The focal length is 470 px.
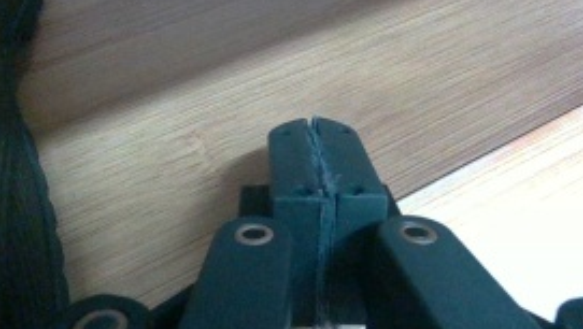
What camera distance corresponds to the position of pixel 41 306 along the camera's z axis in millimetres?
83

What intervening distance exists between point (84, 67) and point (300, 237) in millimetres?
93

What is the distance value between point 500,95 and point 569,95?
2.0 cm

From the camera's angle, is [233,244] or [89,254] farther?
[89,254]

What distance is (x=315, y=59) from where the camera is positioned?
13.9cm

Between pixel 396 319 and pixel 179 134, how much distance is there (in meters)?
0.078

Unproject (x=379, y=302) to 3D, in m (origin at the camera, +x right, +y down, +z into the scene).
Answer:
(0.013, 0.021, 0.074)

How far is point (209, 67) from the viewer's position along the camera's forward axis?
5.36 inches

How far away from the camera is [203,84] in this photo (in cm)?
13.3

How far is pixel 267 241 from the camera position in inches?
2.77

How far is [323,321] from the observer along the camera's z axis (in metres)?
0.084

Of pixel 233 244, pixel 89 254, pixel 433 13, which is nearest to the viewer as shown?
pixel 233 244

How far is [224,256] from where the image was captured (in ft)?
0.219

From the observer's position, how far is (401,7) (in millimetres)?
152

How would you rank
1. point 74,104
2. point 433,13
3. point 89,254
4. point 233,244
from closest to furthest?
1. point 233,244
2. point 89,254
3. point 74,104
4. point 433,13

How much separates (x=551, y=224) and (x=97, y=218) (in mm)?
111

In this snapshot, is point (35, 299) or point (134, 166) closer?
point (35, 299)

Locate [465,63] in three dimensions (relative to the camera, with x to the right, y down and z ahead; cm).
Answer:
(5.2, -3.0, 14.1)

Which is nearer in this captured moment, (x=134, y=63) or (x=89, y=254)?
(x=89, y=254)

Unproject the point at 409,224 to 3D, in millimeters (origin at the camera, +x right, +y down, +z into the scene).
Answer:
(19, 9, 75)

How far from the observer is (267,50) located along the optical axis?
14.0 centimetres

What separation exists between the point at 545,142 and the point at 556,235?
2.6 cm
